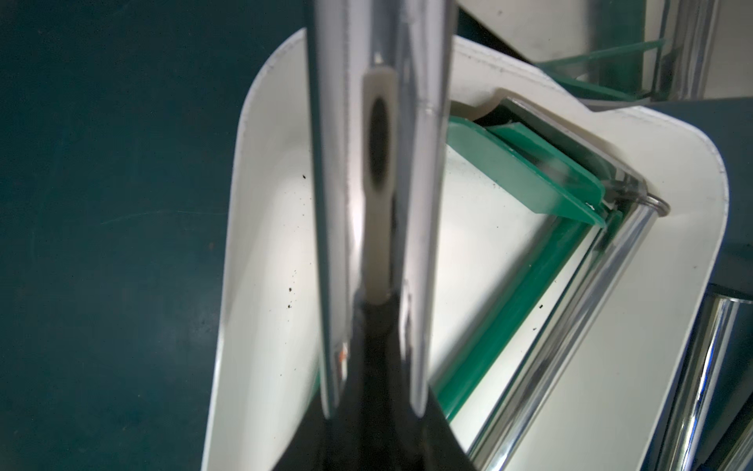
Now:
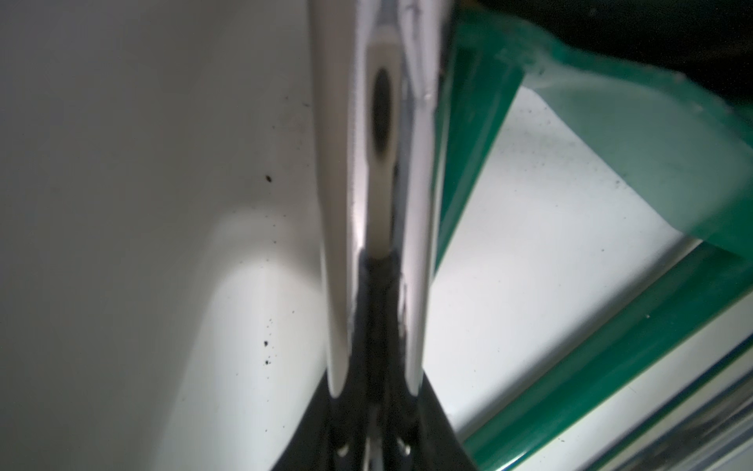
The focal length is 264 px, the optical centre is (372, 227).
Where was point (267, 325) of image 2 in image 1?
[292, 275]
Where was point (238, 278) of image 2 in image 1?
[279, 239]
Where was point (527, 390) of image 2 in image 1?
[471, 335]
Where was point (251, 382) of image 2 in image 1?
[276, 324]
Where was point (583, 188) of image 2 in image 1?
[475, 187]
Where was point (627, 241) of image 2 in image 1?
[511, 221]
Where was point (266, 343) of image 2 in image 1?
[290, 289]
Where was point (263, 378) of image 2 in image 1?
[285, 320]
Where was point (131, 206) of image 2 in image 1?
[227, 191]
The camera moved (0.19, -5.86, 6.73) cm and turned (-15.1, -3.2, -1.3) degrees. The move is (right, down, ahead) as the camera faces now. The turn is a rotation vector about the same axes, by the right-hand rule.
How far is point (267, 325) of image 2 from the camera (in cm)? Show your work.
Match in image 1: (292, 275)
Lens distortion: small
Without the rotation = (292, 275) rotated by (15.1, 3.2, 1.3) degrees = (308, 203)
Disparity in y = 203 - 325 = -122 px
Pixels from centre = 203 - 227 = -24 px
Depth = (focal length * move down - pixels from centre * move ahead) / disparity = (264 * (-5.86) - (-24) * 6.73) / (-122) = (-1547.04 - (-161.52)) / (-122) = -1385.52 / (-122) = 11.4 cm
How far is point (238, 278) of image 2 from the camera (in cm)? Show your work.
Match in image 1: (279, 239)
Lens distortion: small
Without the rotation = (279, 239) rotated by (15.1, 3.2, 1.3) degrees = (294, 167)
Disparity in y = 167 - 278 = -111 px
Pixels from centre = 167 - 227 = -60 px
Depth = (focal length * move down - pixels from centre * move ahead) / disparity = (264 * (-5.86) - (-60) * 6.73) / (-111) = (-1547.04 - (-403.8)) / (-111) = -1143.24 / (-111) = 10.3 cm
